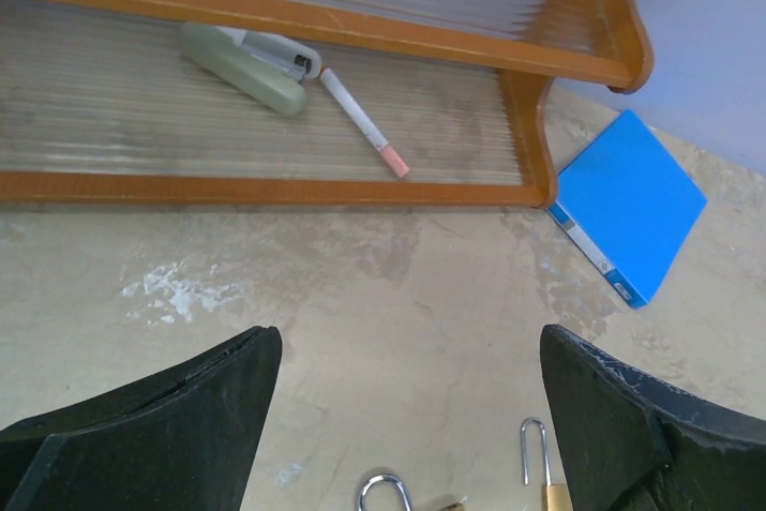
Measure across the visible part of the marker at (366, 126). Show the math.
True size ≈ 11.9 cm
Endpoints: (322, 71), (405, 175)
Size in the image = √((405 - 322)² + (175 - 71)²) = 133 px
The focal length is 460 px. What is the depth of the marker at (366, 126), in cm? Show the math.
Depth = focal length × true size / size in the image = 460 × 11.9 / 133 = 41.2 cm
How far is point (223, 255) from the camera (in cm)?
35.1
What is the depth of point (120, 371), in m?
0.303
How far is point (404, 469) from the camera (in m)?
0.351
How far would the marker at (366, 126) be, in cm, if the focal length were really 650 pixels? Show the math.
Depth = focal length × true size / size in the image = 650 × 11.9 / 133 = 58.2 cm
